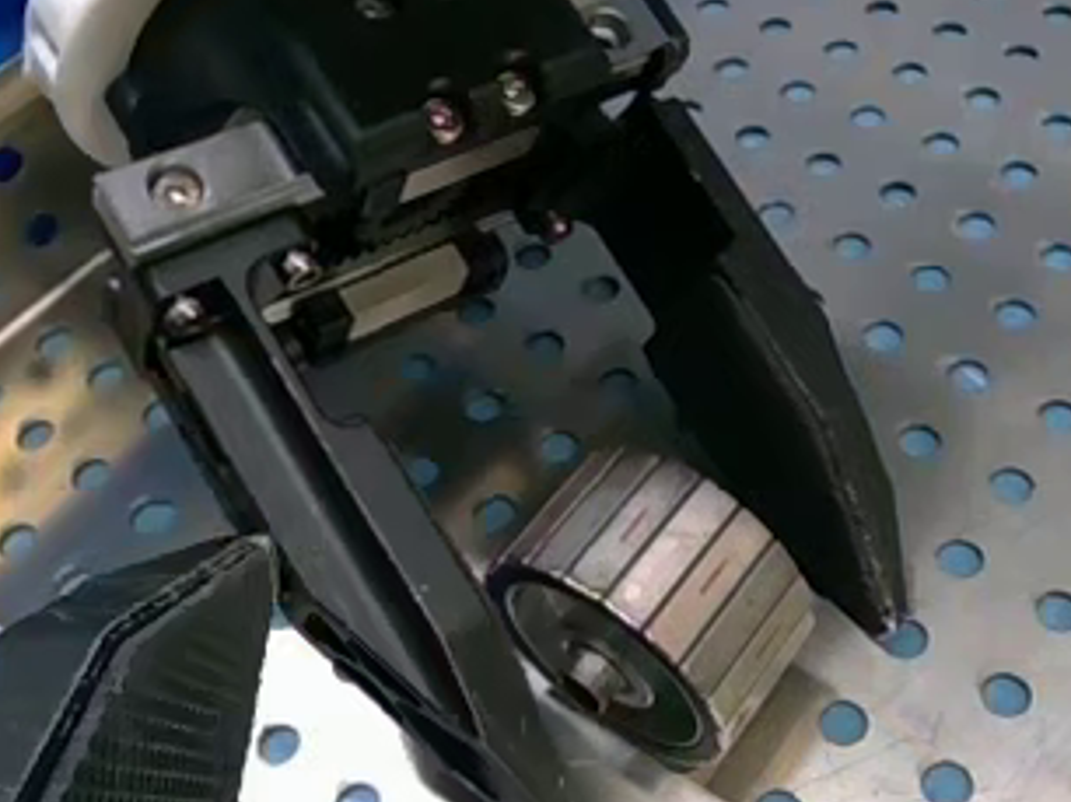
The camera's distance to the ribbed roller at pixel (649, 590) comes out to fifteen centimetres.
From the image, the width of the ribbed roller at pixel (649, 590) is estimated at three centimetres.
